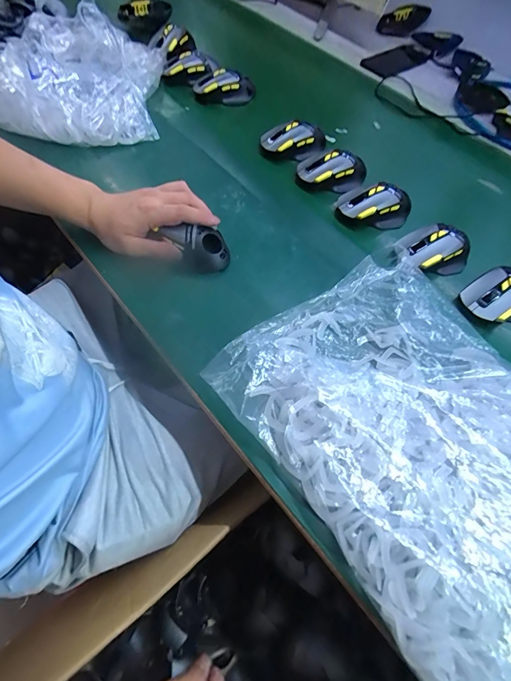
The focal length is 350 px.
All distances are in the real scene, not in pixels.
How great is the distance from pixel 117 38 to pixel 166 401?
68.3cm

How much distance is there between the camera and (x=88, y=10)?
615mm

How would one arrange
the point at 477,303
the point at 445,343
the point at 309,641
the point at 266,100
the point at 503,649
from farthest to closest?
the point at 266,100
the point at 309,641
the point at 477,303
the point at 445,343
the point at 503,649

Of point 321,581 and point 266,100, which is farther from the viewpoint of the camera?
point 266,100

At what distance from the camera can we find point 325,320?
41.7 cm

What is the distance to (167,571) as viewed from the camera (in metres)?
0.399

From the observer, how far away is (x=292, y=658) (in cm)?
47.7

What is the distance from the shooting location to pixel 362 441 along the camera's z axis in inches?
13.01

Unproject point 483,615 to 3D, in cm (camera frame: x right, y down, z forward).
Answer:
(17.6, 21.2, 26.7)

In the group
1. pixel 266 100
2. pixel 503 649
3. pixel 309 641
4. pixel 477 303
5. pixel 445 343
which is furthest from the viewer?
pixel 266 100

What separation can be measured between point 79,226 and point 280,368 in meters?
0.314

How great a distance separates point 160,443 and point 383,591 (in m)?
0.281

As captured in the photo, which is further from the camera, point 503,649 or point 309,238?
point 309,238

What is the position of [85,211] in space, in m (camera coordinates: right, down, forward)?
(-0.212, -0.161, 0.431)

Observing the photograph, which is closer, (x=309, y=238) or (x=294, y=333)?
(x=294, y=333)

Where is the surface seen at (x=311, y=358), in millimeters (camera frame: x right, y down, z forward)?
(62, 20, 379)

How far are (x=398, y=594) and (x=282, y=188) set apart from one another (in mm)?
530

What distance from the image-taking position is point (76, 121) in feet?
1.799

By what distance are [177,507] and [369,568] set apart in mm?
231

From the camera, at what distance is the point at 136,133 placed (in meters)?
0.571

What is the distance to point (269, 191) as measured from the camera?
545mm

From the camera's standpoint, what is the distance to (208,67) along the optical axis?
0.680 metres

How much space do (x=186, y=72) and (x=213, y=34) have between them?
510mm
